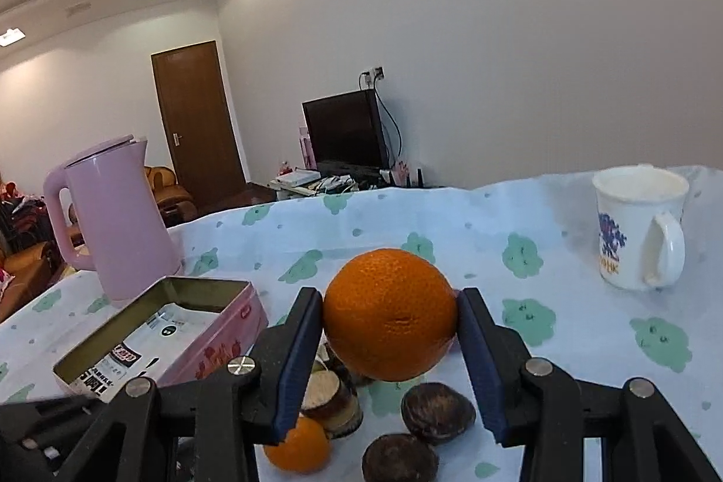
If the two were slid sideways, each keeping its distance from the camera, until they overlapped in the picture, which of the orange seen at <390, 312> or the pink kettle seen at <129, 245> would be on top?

the orange

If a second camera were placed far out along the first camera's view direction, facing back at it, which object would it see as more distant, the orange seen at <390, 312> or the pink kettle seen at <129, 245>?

the orange

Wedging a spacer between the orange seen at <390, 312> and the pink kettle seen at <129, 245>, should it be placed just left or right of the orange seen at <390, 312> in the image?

left

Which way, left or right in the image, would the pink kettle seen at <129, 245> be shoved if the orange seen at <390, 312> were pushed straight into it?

left

